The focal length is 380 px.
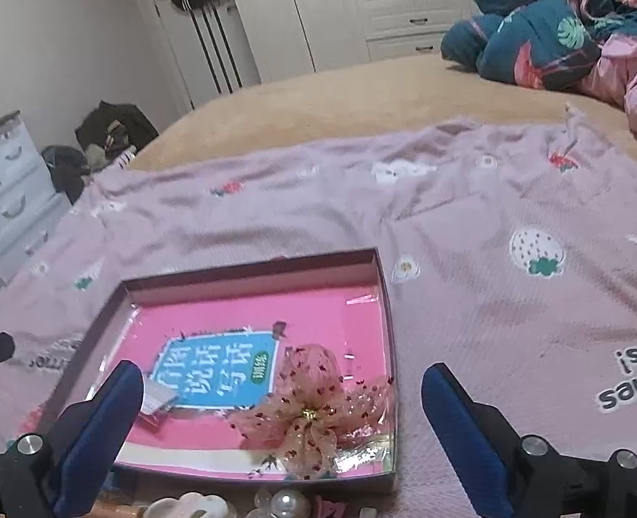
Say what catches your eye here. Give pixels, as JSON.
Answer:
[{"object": "box", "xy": [379, 295]}]

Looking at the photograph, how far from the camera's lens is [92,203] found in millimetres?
738

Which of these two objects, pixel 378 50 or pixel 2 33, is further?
pixel 378 50

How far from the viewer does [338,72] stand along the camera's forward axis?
4.838ft

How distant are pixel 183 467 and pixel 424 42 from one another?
2.722 m

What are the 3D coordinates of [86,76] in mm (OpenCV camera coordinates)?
(-1553, -1277, 1981)

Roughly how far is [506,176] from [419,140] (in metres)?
0.164

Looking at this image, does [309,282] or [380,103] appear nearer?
[309,282]

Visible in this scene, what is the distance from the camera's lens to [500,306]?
30.1cm

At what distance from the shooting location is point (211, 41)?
282.5cm

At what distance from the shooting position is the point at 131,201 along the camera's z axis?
683 mm

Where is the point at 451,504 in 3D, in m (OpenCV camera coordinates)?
(0.088, 0.153, 0.189)

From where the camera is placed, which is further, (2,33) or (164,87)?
(164,87)

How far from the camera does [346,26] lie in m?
2.214

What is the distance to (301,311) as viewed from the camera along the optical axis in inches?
14.55

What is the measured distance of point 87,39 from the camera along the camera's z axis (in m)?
1.947

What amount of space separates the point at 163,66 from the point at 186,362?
347.2cm

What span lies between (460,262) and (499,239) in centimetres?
6.0
